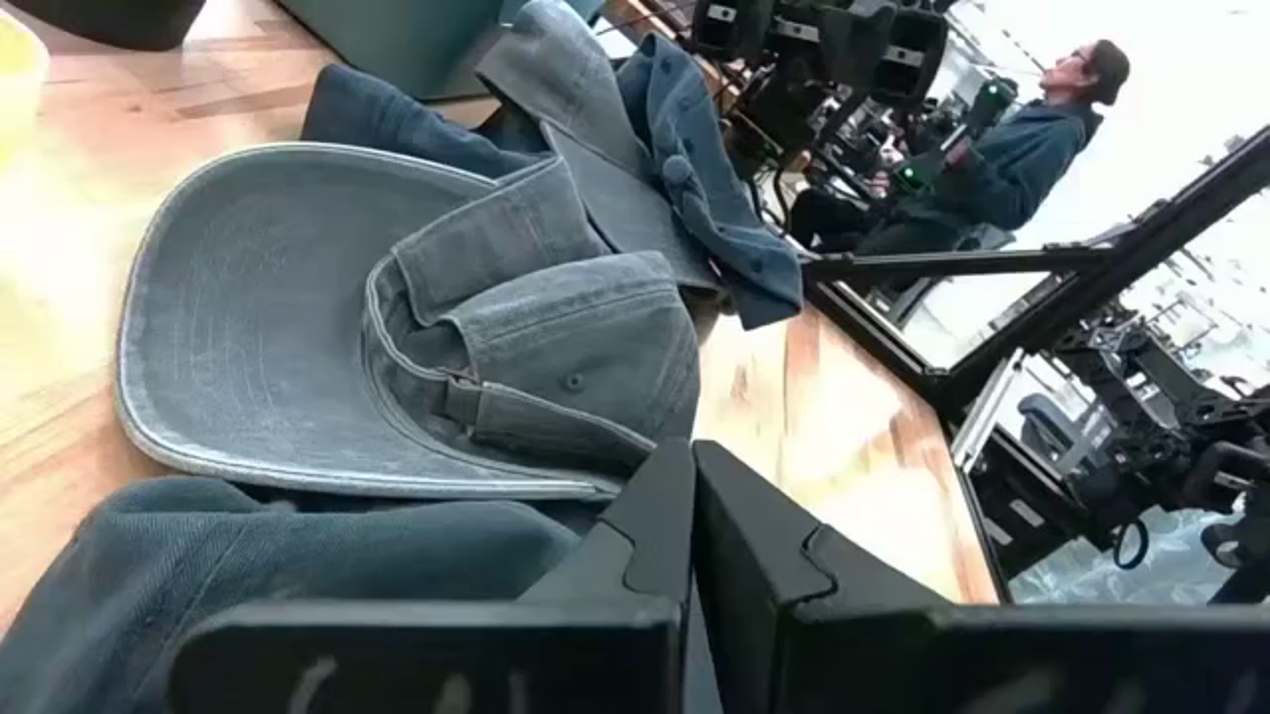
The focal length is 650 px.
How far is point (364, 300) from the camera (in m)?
0.26
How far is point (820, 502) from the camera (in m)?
0.42
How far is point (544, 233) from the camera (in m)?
0.30
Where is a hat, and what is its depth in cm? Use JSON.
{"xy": [399, 340], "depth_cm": 25.5}
